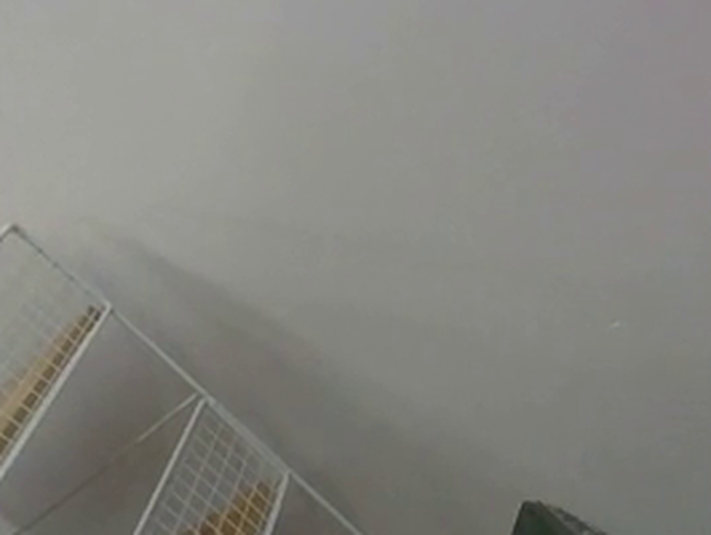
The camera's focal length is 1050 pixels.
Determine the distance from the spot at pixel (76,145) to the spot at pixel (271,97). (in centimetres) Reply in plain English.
Straight-line distance, the spot at pixel (76,145) to the spot at pixel (271,97): 13.1 centimetres.

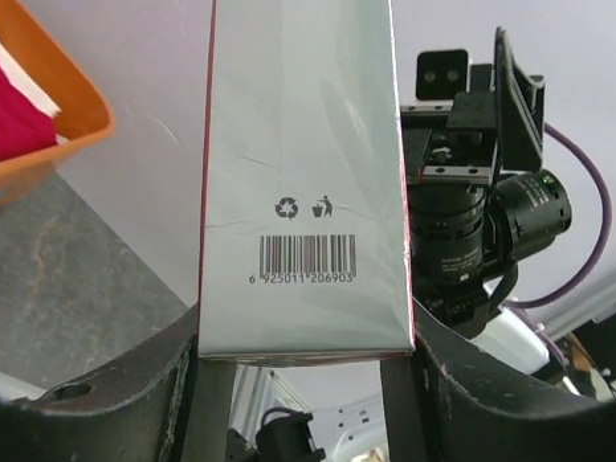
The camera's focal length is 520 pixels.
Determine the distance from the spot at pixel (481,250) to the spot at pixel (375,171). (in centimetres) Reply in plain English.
Straight-line distance, the spot at pixel (481,250) to the spot at pixel (375,171): 31.9 centimetres.

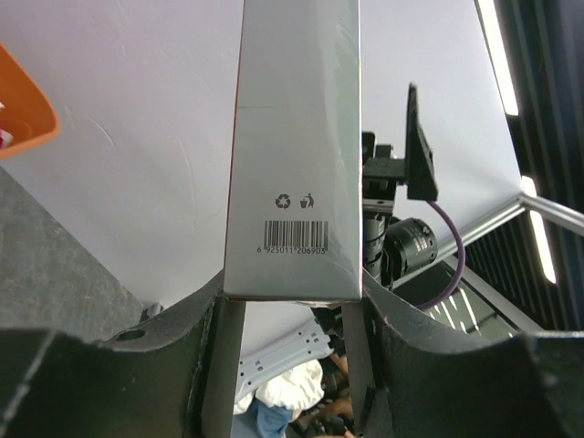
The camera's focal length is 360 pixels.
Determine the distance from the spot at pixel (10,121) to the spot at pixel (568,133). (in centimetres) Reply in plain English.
Straight-line distance, the spot at pixel (10,121) to the spot at pixel (568,133): 306.3 centimetres.

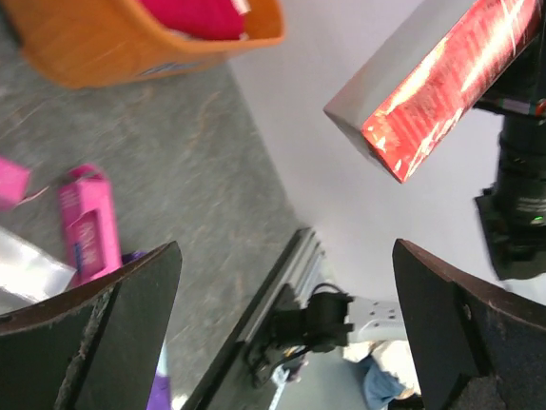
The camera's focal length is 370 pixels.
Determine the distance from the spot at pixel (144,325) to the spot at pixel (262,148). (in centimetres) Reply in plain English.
Straight-line distance, the spot at pixel (144,325) to the spot at pixel (262,148): 70.6 centimetres.

